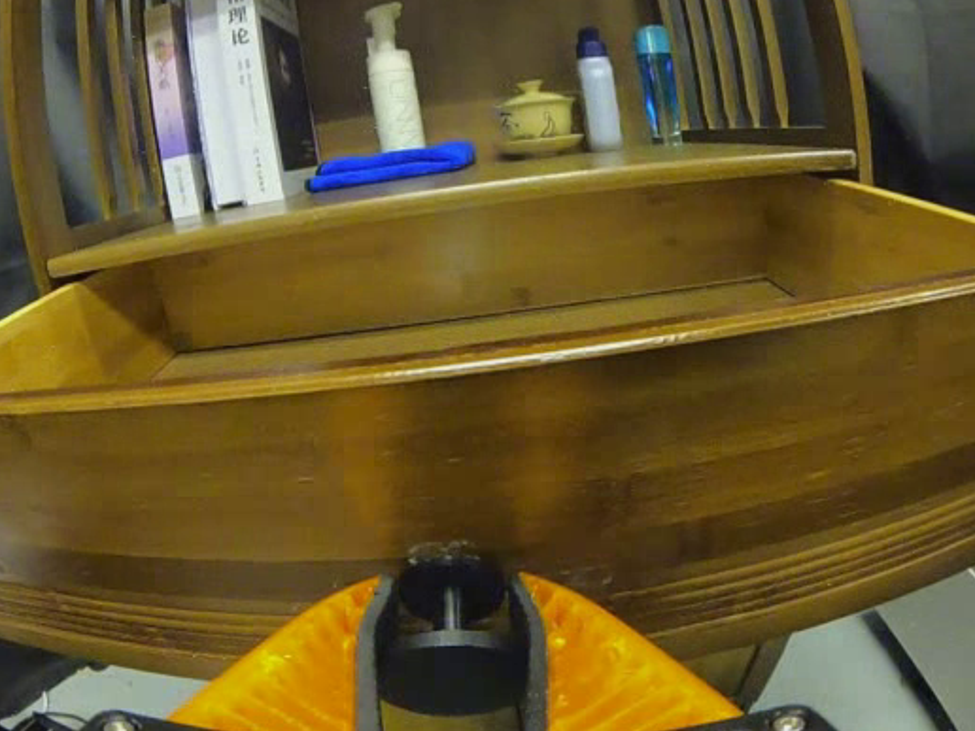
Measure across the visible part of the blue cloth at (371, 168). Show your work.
Actual span: about 14.7 cm
Opposite edges: (311, 178), (475, 152)
Span in the image = sqrt((475 - 311)^2 + (178 - 152)^2) = 166 px
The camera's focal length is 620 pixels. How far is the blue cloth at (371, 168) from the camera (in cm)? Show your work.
Depth = focal length * actual span / span in the image = 620 * 14.7 / 166 = 54.9 cm
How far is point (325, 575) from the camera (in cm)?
15.4
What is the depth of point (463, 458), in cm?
14.0
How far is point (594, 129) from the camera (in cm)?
53.5
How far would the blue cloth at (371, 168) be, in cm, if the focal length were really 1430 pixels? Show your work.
Depth = focal length * actual span / span in the image = 1430 * 14.7 / 166 = 126.6 cm
